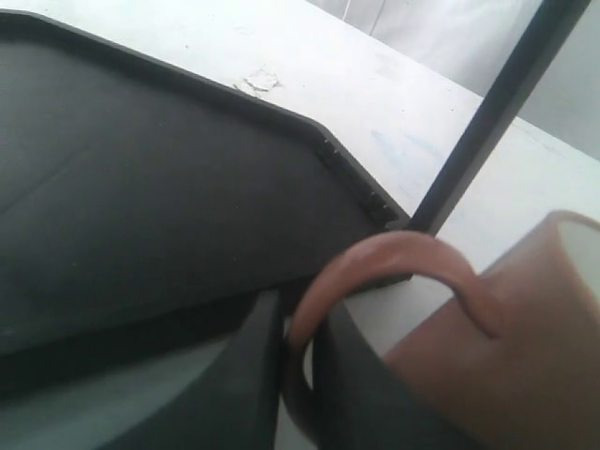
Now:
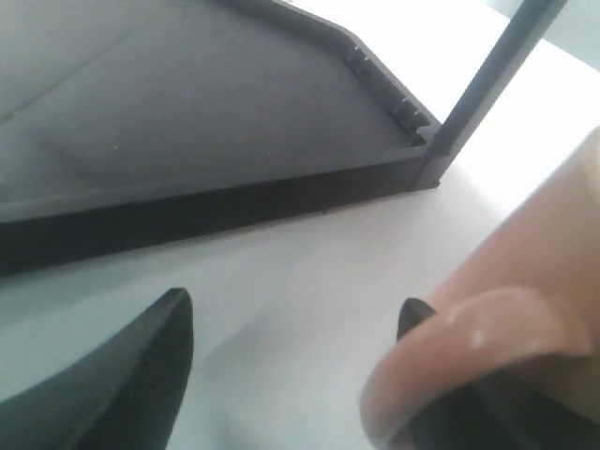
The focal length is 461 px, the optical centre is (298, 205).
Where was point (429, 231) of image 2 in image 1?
[405, 329]
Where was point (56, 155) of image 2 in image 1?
[13, 277]
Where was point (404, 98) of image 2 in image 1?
[373, 192]
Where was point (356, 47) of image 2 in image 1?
[326, 140]
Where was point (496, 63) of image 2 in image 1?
[453, 165]
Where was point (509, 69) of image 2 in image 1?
[466, 171]
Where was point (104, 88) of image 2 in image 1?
[70, 200]
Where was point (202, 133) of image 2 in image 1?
[168, 240]
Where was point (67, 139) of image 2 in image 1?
[25, 259]
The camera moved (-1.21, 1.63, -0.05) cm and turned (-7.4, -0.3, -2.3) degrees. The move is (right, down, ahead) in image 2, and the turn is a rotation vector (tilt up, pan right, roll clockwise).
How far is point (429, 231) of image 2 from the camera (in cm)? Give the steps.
In image 1: (405, 329)
Lens distortion: small
Corrected for the turn = (405, 329) rotated by (7.4, 0.3, 2.3) degrees = (401, 271)
Disparity in y = 271 − 231 = 40 px
Pixels from centre = 271 − 205 = 66 px
Depth = (focal length × move down − pixels from centre × move ahead) ÷ disparity = (461 × 1.63 − 66 × (-0.05)) ÷ 40 = (751.43 − (-3.3)) ÷ 40 = 754.73 ÷ 40 = 18.9 cm
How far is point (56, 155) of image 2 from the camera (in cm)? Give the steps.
In image 1: (13, 277)
Lens distortion: small
Corrected for the turn = (13, 277) rotated by (7.4, 0.3, 2.3) degrees = (18, 206)
Disparity in y = 206 − 155 = 51 px
Pixels from centre = 206 − 205 = 1 px
Depth = (focal length × move down − pixels from centre × move ahead) ÷ disparity = (461 × 1.63 − 1 × (-0.05)) ÷ 51 = (751.43 − (-0.05)) ÷ 51 = 751.48 ÷ 51 = 14.7 cm
